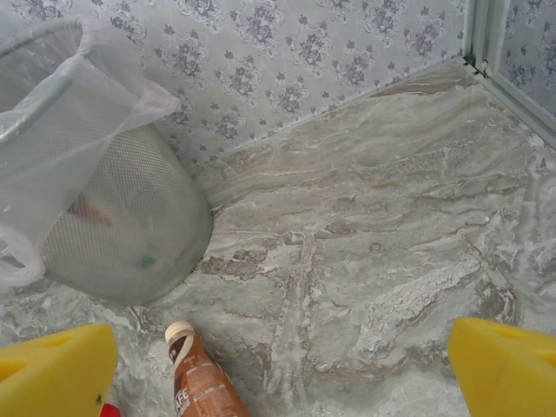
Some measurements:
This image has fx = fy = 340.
- If a laser dot intended for the loose liner fell on the brown bottle at (198, 378), would the dot be off to the left or right of where it should be? Format: JSON
- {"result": "right"}
- To bring the brown bottle at (198, 378) toward the loose liner, should the gripper drag it leftward in the image? Format: JSON
- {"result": "yes"}
- Is the bin at (105, 209) neither left of the centre nor in the exact middle of the photo? Format: JSON
- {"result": "no"}
